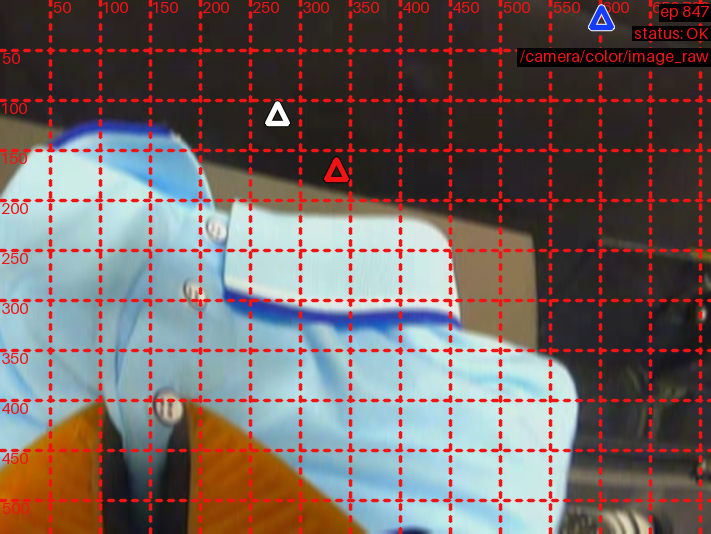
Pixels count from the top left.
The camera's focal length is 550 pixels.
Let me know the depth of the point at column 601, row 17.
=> Roughly 602 millimetres.
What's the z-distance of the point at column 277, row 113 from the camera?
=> Around 728 millimetres.
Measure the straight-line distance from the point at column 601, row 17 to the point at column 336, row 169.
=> 461 millimetres or so.
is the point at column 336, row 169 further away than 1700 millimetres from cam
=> no
